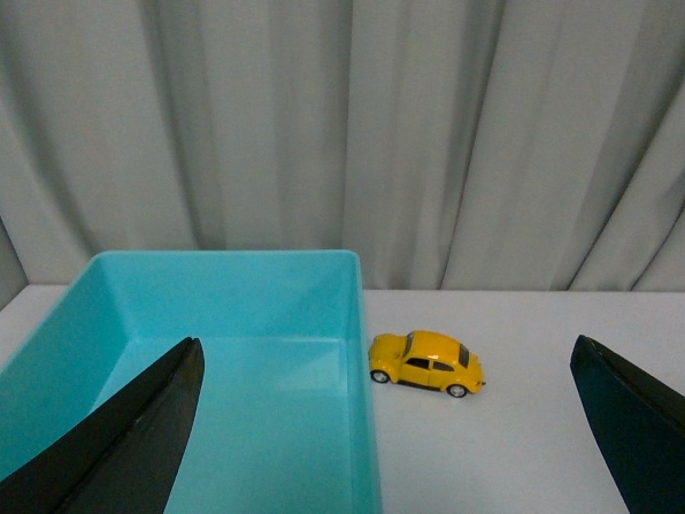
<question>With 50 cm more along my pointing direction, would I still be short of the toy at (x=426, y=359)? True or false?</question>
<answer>False.</answer>
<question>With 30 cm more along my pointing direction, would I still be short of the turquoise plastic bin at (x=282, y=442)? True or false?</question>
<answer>False.</answer>
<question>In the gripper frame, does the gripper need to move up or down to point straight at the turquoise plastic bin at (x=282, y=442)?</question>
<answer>It's down.</answer>
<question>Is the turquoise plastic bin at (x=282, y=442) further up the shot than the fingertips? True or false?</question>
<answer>False.</answer>
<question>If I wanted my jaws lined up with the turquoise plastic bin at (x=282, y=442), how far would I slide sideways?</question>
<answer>I'd say 5.4 cm to the left.</answer>
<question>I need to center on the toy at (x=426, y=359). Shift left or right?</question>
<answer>That's right.</answer>
